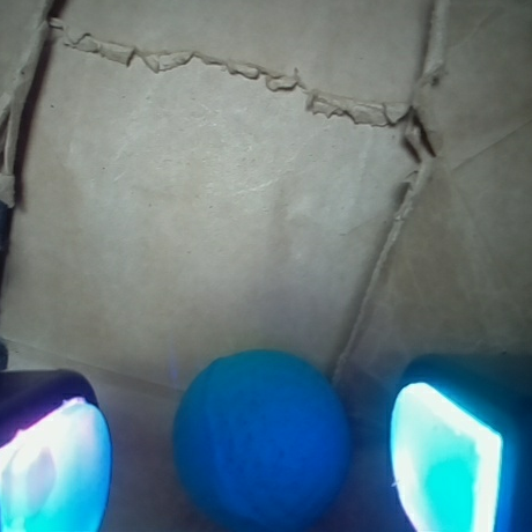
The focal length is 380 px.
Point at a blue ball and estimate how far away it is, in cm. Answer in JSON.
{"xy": [261, 434], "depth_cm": 7.4}
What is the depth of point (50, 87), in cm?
10.8
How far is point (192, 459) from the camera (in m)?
0.08
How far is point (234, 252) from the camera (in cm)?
10.7
